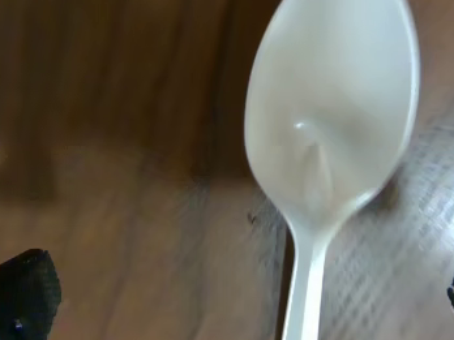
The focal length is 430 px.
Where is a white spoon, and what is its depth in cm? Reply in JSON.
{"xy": [334, 80], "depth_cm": 9.9}
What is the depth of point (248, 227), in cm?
11.5
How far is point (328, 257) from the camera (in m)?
0.12
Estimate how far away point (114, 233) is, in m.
0.12
